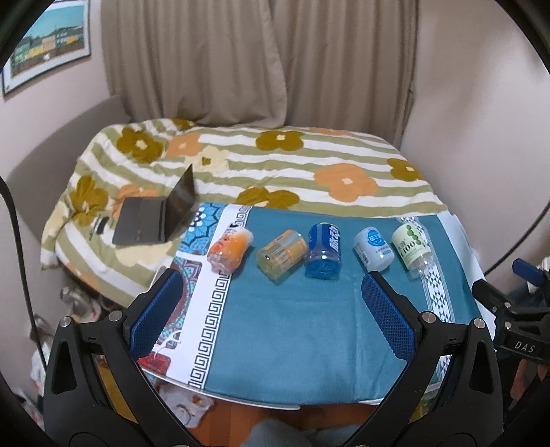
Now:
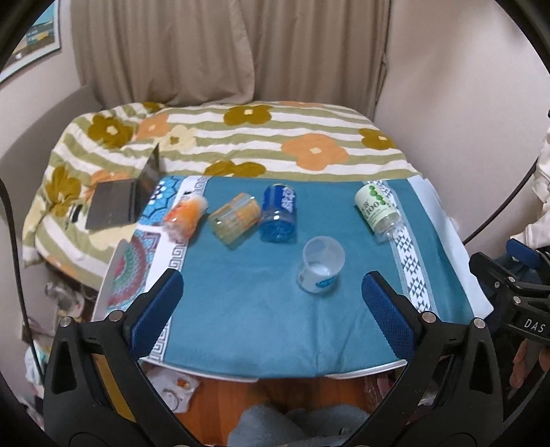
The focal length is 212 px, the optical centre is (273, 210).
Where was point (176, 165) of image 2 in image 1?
[208, 188]
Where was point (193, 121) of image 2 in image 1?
[224, 143]
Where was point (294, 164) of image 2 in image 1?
[327, 194]
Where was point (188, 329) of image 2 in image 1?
[232, 360]
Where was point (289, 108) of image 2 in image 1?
[320, 135]
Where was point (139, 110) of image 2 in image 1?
[168, 127]
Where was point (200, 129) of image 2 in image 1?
[233, 152]
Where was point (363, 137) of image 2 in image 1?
[391, 167]
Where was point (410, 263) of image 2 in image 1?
[438, 298]
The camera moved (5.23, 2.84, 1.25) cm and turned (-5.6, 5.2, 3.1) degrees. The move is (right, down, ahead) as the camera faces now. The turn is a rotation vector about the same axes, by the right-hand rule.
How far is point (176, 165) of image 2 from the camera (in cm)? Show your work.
Match in image 1: (208, 188)
Lens distortion: too large to triangulate
Depth by eye ~ 82.6 cm
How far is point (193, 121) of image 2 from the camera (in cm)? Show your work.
Match in image 1: (224, 143)
Lens distortion: too large to triangulate
Depth by eye ~ 105.1 cm
